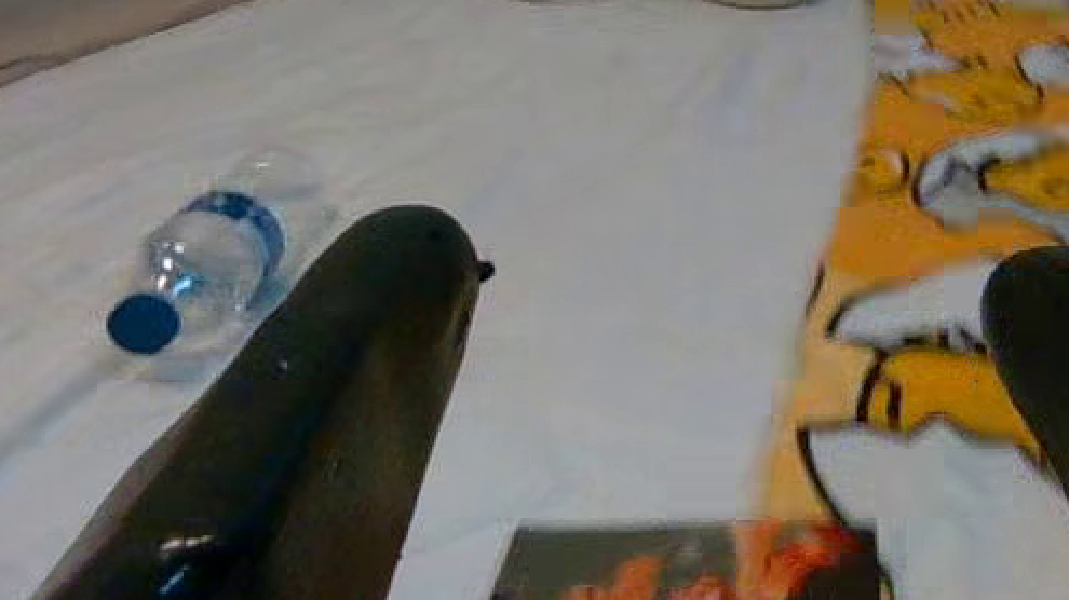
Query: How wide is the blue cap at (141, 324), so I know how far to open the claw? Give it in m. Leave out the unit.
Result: 0.029
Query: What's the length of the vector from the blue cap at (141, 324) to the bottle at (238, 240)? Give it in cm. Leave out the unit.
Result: 7.0
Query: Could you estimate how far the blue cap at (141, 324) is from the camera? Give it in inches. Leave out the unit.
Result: 16.5
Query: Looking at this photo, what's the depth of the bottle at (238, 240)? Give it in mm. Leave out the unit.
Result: 475
